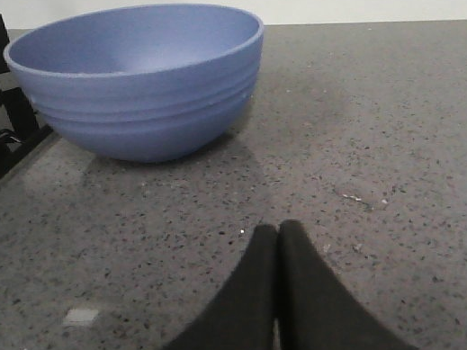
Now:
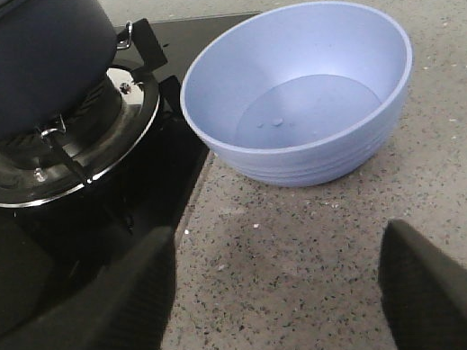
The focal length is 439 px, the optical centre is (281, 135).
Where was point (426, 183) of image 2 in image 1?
[275, 167]
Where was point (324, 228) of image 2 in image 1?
[156, 203]
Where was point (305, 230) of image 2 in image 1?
[133, 206]
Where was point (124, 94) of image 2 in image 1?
out of view
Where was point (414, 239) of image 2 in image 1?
on the gripper
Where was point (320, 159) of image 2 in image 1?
[154, 97]
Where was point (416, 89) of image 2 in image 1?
[276, 103]
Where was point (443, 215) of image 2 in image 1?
[288, 190]
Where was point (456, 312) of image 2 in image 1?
on the gripper
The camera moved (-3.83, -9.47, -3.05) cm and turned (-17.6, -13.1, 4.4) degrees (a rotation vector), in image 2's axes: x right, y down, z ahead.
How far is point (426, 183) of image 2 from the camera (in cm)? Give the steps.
Match in image 1: (275, 167)
Lens distortion: small
With the camera's turn undone = (275, 167) rotated by (17.6, 13.1, -4.4) degrees = (376, 25)
Parallax in y = 25 - 183 = -158 px
Pixels from centre = 25 - 135 = -110 px
Depth = (focal length * move down - pixels from centre * move ahead) / parallax = (439 * (-9.47) - (-110) * (-3.05)) / (-158) = (-4157.33 - 335.5) / (-158) = -4492.83 / (-158) = 28.4 cm
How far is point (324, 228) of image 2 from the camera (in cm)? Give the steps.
Match in image 1: (156, 203)
Lens distortion: small
With the camera's turn undone = (156, 203) rotated by (17.6, 13.1, -4.4) degrees = (261, 72)
Parallax in y = 72 - 228 = -156 px
Pixels from centre = 72 - 135 = -63 px
Depth = (focal length * move down - pixels from centre * move ahead) / parallax = (439 * (-9.47) - (-63) * (-3.05)) / (-156) = (-4157.33 - 192.15) / (-156) = -4349.48 / (-156) = 27.9 cm
